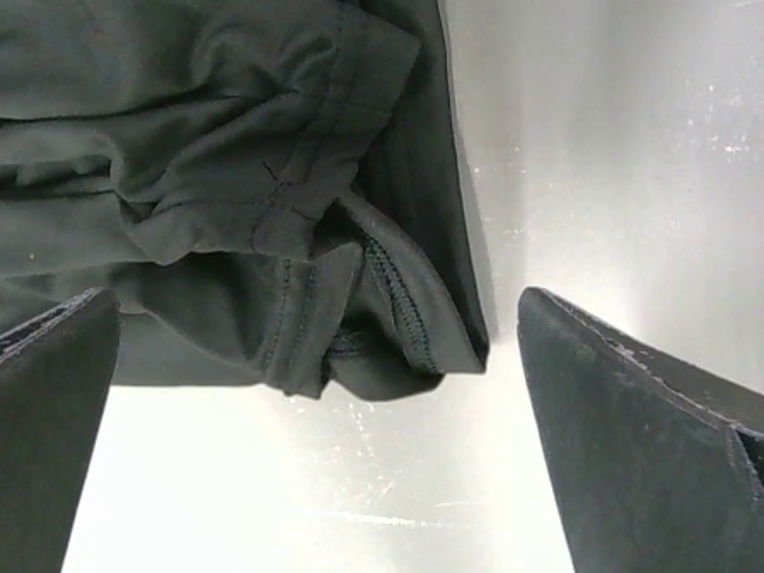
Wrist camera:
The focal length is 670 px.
### Is the cloth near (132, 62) right of the gripper or left of it?
left

### How deep is the cloth relative to the fingertips, in the gripper's pointing direction, in centimetres? Leave out the unit.
6.5

